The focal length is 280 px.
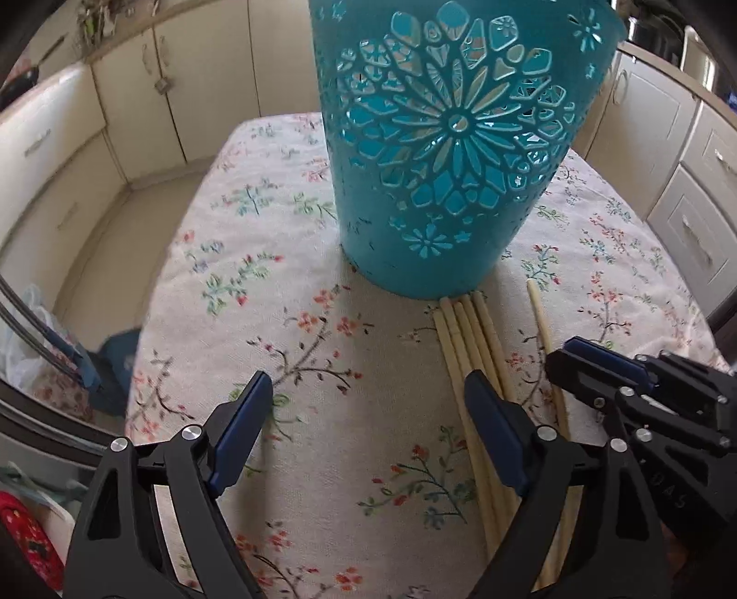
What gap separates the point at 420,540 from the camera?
0.081 metres

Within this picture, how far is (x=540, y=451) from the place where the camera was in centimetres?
6.1

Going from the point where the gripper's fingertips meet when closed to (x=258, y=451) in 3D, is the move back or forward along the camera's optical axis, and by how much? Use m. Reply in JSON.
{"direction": "back", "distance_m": 0.030}

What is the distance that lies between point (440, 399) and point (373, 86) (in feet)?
0.407

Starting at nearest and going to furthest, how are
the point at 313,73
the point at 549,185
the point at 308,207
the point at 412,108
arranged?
the point at 412,108, the point at 308,207, the point at 549,185, the point at 313,73

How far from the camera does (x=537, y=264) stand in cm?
17.1

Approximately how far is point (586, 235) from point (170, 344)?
0.324 m

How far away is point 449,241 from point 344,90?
0.071 metres

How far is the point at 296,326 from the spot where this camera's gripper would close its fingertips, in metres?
0.040

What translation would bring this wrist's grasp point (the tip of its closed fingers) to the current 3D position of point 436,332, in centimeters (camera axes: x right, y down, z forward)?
(3.6, -1.8, 0.9)

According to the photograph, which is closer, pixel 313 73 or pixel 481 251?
pixel 481 251

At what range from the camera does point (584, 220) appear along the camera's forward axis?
209 millimetres

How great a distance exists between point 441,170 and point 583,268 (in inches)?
6.69

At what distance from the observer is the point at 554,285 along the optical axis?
16.1 centimetres

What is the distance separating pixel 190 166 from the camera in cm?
94.8

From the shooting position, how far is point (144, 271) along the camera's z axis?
27.43 inches

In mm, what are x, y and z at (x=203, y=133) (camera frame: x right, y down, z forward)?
(-641, -655, 839)

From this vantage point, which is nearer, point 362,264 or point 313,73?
point 362,264

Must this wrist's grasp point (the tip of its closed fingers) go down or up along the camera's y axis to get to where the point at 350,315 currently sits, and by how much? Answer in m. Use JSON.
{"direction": "up", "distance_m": 0.027}

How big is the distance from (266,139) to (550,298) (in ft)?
0.964

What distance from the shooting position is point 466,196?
3.53 inches

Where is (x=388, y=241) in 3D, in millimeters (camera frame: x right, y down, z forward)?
(10, -25, 122)

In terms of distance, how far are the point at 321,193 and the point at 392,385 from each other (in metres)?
0.145

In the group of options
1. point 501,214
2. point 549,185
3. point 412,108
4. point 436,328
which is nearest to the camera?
point 412,108

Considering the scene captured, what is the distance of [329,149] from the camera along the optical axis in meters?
0.111

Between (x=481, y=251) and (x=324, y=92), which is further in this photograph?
(x=481, y=251)

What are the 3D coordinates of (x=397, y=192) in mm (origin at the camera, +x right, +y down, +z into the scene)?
(12, -39, 98)
